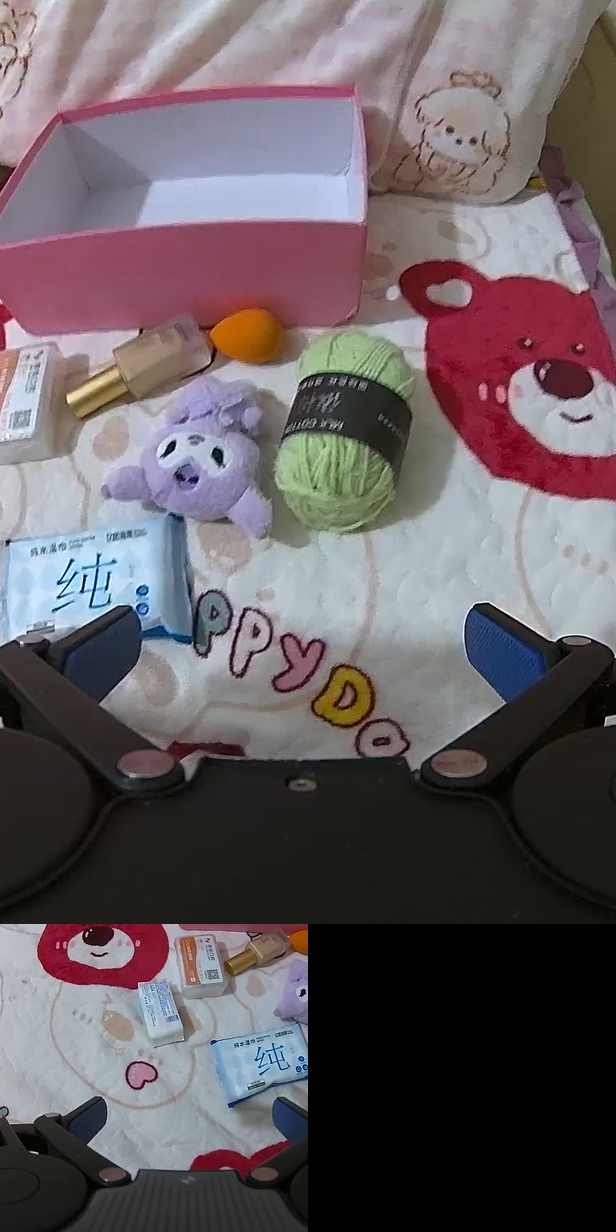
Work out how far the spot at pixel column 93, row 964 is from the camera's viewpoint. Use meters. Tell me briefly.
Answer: 0.306 m or so.
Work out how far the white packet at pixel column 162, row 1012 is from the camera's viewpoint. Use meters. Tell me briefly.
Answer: 0.263 m or so.
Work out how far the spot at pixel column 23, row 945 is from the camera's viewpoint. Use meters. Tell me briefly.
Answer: 0.330 m or so.
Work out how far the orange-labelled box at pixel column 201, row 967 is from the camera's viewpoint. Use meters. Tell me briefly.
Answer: 0.256 m or so.
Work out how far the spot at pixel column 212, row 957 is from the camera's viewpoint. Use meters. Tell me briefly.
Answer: 0.255 m or so.
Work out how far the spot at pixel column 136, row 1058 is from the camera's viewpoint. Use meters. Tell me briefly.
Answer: 0.289 m or so.
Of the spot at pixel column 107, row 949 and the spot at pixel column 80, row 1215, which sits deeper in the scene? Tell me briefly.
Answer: The spot at pixel column 107, row 949 sits farther back.
